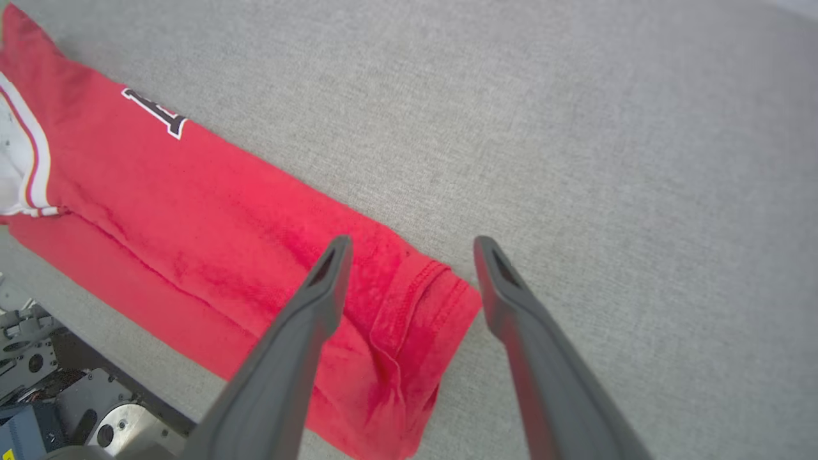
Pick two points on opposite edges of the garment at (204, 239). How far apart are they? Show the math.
Physical size ≈ 13.0 cm
Edge pixels: (148, 331), (255, 156)
Apparent size = √((255 − 148)² + (331 − 156)²) = 205 px
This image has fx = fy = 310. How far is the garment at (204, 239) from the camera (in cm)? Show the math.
Depth = focal length × physical size ÷ apparent size = 310 × 13.0 ÷ 205 = 19.7 cm
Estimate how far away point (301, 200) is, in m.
0.20
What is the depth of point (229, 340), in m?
0.19
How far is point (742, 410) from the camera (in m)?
0.17
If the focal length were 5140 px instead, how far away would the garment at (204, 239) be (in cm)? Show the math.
Depth = focal length × physical size ÷ apparent size = 5140 × 13.0 ÷ 205 = 326.0 cm
